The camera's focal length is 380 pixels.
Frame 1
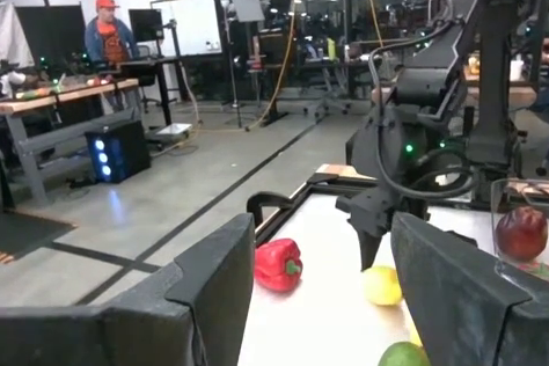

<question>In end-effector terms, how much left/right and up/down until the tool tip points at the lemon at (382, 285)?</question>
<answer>Right by 4.4 inches and down by 10.2 inches</answer>
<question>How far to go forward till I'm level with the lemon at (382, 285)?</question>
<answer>12.3 inches</answer>
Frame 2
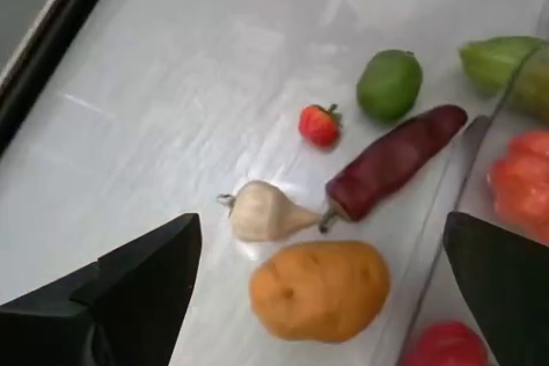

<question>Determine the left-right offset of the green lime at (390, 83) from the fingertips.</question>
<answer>Right by 2.4 inches</answer>
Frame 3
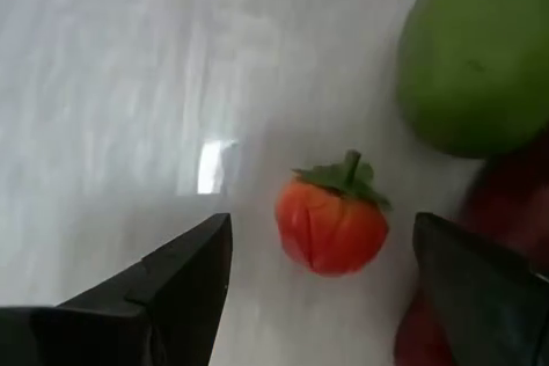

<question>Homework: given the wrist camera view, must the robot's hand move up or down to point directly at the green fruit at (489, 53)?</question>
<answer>Up</answer>
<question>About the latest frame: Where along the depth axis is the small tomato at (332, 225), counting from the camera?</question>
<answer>3.8 inches</answer>
